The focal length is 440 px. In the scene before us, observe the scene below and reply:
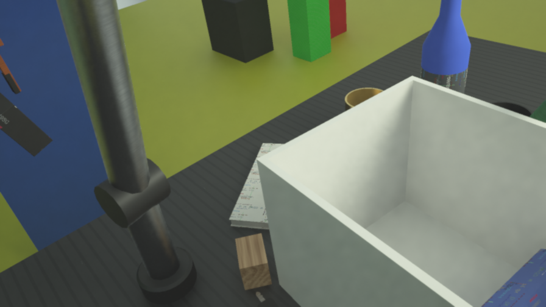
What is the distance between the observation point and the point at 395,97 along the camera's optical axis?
1.897 feet

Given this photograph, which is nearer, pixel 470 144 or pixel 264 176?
pixel 264 176

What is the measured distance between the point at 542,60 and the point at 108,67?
1.024 meters

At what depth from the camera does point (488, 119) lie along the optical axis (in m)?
0.519

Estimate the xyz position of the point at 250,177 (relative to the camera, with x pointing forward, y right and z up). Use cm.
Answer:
(79.2, -4.1, -4.3)

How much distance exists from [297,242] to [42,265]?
1.485 ft

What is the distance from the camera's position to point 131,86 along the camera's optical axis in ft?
1.406

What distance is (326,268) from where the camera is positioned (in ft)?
1.518

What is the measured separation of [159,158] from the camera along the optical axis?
2284 mm

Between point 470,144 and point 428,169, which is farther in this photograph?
point 428,169

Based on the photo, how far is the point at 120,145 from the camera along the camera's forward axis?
455mm

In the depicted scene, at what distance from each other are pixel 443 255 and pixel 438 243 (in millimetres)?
23

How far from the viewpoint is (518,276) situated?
1.589ft

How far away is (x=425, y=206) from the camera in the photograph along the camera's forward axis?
26.70 inches

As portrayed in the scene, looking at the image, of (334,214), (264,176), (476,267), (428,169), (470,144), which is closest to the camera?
(334,214)

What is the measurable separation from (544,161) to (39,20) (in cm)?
149.0

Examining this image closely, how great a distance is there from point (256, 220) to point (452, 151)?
310mm

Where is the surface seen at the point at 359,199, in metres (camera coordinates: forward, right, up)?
(0.630, 0.125, -0.066)

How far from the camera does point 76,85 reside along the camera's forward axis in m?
1.589

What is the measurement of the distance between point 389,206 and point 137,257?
0.404 meters

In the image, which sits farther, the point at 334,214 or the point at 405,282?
the point at 334,214

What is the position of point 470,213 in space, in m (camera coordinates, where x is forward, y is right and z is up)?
(0.609, 0.273, -0.083)

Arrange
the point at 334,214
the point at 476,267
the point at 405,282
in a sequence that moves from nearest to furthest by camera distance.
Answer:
the point at 405,282 < the point at 334,214 < the point at 476,267
